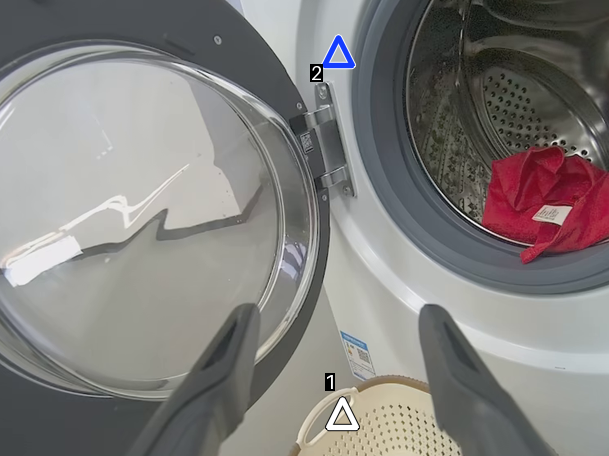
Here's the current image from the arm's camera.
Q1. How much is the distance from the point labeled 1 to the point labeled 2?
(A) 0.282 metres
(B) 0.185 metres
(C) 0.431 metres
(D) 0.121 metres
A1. C

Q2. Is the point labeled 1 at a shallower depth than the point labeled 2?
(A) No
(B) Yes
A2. A

